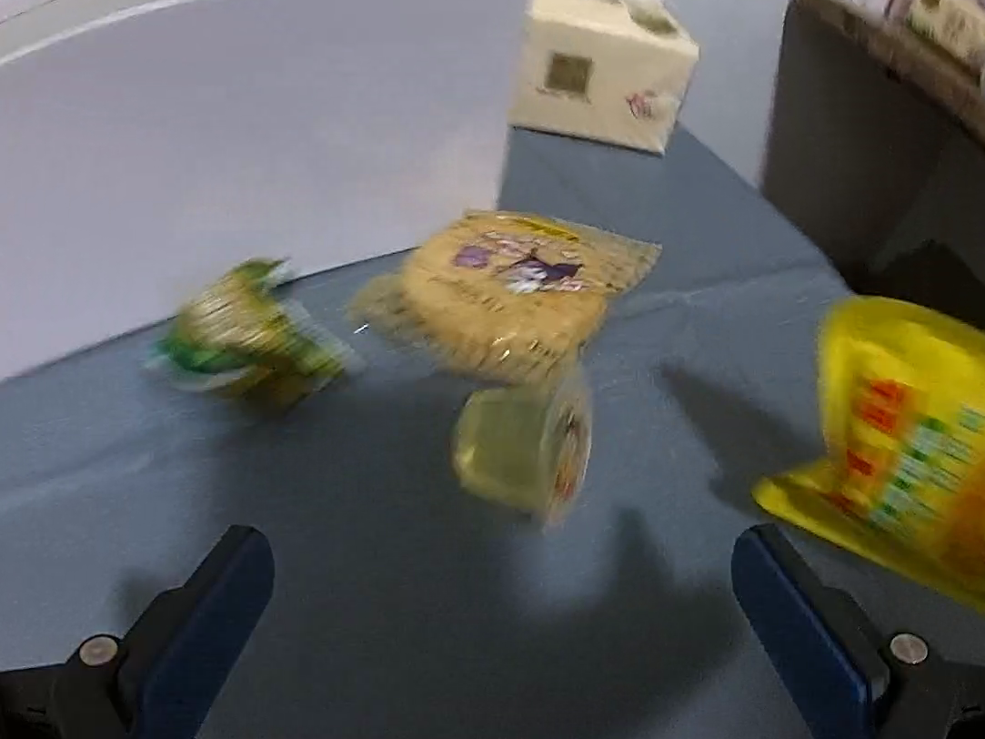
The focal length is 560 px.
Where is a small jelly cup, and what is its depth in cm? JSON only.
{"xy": [527, 452], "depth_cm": 15.2}
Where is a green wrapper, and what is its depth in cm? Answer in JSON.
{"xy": [245, 339], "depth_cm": 15.0}
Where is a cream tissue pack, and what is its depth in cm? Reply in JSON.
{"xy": [608, 75], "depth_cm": 27.7}
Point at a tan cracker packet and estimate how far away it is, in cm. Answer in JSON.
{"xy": [517, 293], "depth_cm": 19.2}
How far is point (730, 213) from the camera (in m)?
0.29
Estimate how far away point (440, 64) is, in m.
0.17
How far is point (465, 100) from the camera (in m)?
0.19
